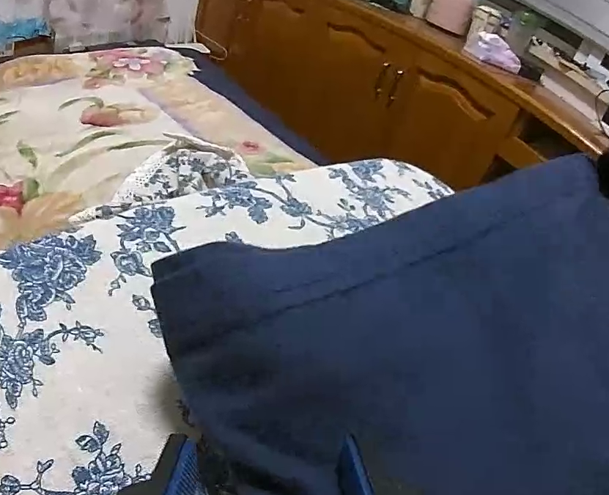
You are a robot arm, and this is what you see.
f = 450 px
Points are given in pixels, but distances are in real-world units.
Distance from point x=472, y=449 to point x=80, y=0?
186.5 cm.
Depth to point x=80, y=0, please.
140.0 cm.
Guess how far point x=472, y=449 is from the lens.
11.5 cm.
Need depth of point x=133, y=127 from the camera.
77.7 cm.
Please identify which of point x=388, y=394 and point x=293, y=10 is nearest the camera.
Point x=388, y=394.
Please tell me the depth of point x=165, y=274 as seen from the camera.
13.3 cm.
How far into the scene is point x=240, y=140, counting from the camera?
82.9 cm.
